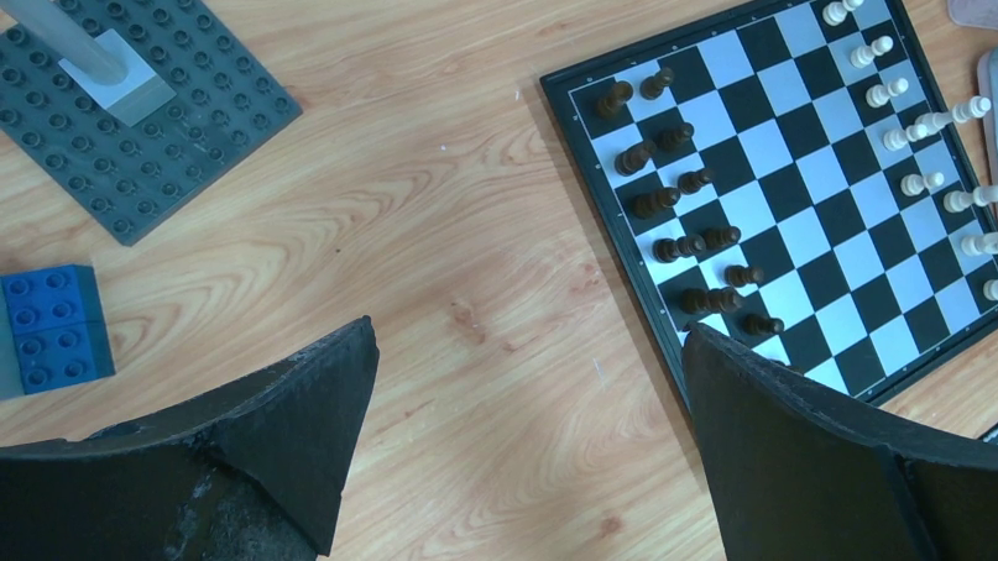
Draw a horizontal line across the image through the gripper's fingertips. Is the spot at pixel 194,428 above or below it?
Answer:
below
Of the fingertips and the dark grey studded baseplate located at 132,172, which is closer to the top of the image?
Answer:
the dark grey studded baseplate located at 132,172
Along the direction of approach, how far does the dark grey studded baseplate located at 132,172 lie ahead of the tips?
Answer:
15.3 centimeters
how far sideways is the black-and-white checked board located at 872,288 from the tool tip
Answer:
right: 25.8 centimeters
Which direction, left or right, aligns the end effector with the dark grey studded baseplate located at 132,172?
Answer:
left
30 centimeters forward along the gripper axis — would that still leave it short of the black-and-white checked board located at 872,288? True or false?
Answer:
false
